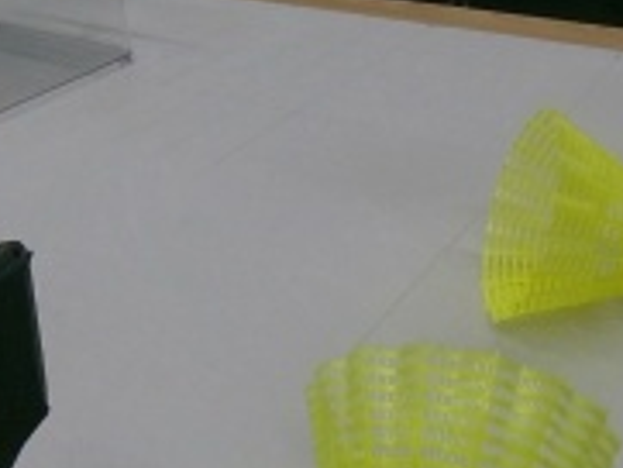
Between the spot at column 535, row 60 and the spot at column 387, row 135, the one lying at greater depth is the spot at column 535, row 60.
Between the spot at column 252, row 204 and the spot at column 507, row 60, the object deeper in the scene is the spot at column 507, row 60.
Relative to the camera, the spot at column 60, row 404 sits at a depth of 214 mm.
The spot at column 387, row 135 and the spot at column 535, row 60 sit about 122 mm from each other.
